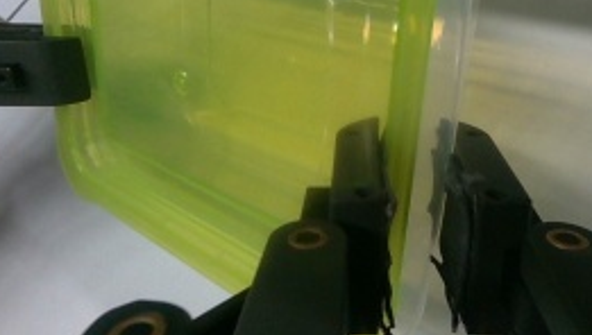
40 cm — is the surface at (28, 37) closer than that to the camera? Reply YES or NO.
YES.
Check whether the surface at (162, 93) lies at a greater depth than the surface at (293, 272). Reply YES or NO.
YES.
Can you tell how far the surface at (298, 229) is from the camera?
~7.3 cm.
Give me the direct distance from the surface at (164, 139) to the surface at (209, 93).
~2.8 cm.
